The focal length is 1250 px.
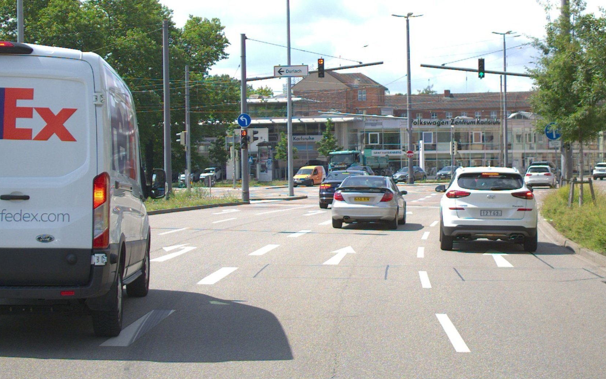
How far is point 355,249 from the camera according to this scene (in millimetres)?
24359

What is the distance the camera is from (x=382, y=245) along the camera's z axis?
83.7ft

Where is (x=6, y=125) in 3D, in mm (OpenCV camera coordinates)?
(-2360, -501, 9912)

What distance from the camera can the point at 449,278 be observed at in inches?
715

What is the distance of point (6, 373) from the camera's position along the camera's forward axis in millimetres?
9331

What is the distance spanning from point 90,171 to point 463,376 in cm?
334

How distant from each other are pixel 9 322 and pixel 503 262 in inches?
468

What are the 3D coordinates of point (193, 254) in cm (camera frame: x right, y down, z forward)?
(-196, 115, 2226)

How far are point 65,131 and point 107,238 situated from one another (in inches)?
36.3

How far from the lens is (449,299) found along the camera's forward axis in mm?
15124

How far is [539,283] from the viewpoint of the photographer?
17.3m

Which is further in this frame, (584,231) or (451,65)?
(451,65)

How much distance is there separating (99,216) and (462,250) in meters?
15.2

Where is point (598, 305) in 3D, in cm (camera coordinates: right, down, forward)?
(343, 134, 1447)

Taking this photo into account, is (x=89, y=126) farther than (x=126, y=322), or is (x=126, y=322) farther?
(x=126, y=322)

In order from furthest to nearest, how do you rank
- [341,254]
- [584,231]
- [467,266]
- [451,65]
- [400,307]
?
[451,65]
[584,231]
[341,254]
[467,266]
[400,307]

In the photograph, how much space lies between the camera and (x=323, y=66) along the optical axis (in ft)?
177

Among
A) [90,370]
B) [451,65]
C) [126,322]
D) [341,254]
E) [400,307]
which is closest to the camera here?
[90,370]

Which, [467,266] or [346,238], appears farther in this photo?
[346,238]

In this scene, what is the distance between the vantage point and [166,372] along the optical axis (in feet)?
31.2

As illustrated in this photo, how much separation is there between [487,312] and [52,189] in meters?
5.71

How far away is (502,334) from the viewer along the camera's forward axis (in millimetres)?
11926

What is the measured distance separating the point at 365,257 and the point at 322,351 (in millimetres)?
11327
